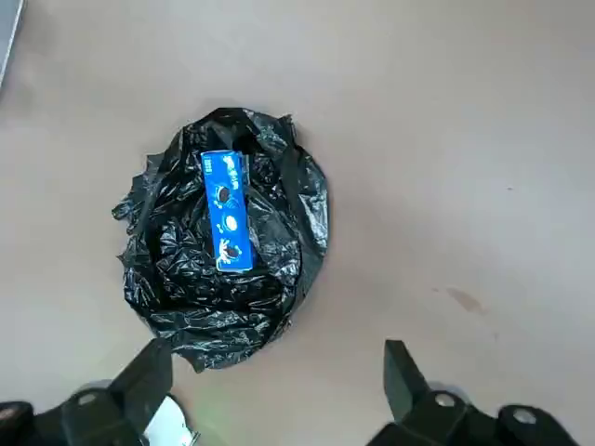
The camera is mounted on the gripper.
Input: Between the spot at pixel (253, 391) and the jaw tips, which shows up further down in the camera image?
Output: the spot at pixel (253, 391)
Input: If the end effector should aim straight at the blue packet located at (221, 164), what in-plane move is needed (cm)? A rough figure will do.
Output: left by 10; up by 9
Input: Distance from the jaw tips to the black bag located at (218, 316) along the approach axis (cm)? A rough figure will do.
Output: 40
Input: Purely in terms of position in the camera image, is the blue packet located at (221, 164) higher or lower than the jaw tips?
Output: higher
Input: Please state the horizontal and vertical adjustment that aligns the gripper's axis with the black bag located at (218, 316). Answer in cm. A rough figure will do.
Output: left by 13; down by 14
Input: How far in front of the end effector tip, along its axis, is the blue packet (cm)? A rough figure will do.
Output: 35
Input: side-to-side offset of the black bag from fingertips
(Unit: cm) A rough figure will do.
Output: left by 13
